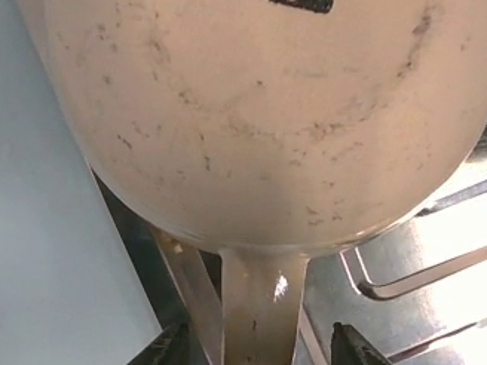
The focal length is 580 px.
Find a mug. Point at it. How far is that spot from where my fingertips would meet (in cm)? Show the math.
Where the fingertips would meet: at (260, 337), depth: about 14.9 cm
Mug: at (278, 74), depth: about 9.4 cm
Ahead = object depth - fingertip depth = 9.4 - 14.9 = -5.5 cm
Right of the fingertips: about 0.4 cm
Down from the fingertips: about -4.9 cm
Straight-line distance = sqrt(ahead^2 + right^2 + down^2) = sqrt((-5.5)^2 + 0.4^2 + (-4.9)^2) = 7.4 cm
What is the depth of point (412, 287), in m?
0.19
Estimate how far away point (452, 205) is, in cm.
19.0
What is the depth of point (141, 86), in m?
0.10
